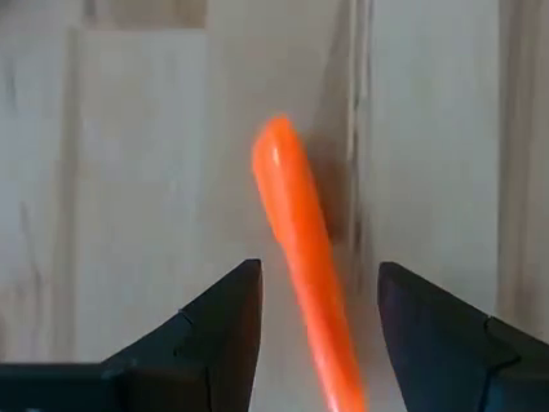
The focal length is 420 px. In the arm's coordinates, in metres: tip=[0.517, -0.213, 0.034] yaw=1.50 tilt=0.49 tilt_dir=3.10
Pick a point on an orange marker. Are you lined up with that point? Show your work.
Orange marker: pixel (288, 193)
Where the gripper would land: (328, 283)
Offset right in the image ≈ -0.010 m
Offset up in the image ≈ 0.021 m
Image right, in the arm's axes = (cos(yaw), sin(yaw)) = (cos(1.50), sin(1.50)) = (0.071, 0.997)
Image up, in the arm's axes = (-sin(yaw), cos(yaw)) = (-0.997, 0.071)
Move = offset right × image right + offset up × image up = -0.010 × (0.071, 0.997) + 0.021 × (-0.997, 0.071) = (-0.022, -0.008) m
Target = tip + move = (0.517, -0.213) + (-0.022, -0.008) = (0.495, -0.221) m
Distance to move = √((-0.022)² + (-0.008)²) = 0.023 m
Lined up (within 0.02 m)? 0.023 ≥ 0.02, so no
